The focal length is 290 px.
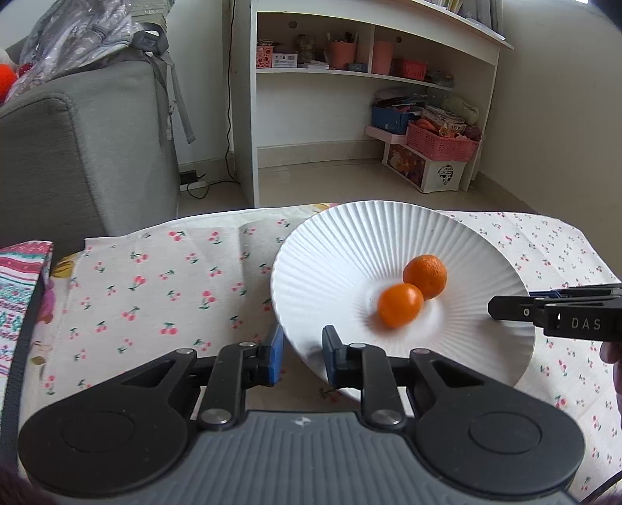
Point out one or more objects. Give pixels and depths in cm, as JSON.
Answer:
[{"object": "larger dimpled orange", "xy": [425, 276], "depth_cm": 20.9}, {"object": "white fluted plate", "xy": [334, 248], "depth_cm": 23.0}, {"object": "smaller smooth orange fruit", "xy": [400, 305], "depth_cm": 19.0}]

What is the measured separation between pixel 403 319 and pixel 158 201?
53.9 cm

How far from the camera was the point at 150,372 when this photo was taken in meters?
0.078

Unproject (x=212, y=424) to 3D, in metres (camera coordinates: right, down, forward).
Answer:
(-0.021, 0.037, 0.057)

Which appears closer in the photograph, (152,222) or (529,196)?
(152,222)

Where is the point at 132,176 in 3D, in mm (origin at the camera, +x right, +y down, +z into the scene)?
(-254, -134, 366)

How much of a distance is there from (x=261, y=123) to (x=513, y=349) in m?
1.172

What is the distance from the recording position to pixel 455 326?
7.56 inches

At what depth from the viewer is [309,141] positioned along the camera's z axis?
121.0 centimetres

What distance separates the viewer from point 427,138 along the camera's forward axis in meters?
0.965

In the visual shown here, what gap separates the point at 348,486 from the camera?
0.134 feet

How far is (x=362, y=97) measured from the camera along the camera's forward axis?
1.128 metres

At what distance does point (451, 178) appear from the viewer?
110.0 centimetres

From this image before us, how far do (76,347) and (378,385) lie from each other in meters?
0.237

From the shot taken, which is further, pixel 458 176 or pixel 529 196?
pixel 458 176

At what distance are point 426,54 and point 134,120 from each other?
1293 millimetres

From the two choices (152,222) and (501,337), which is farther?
(152,222)

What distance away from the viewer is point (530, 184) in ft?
2.857
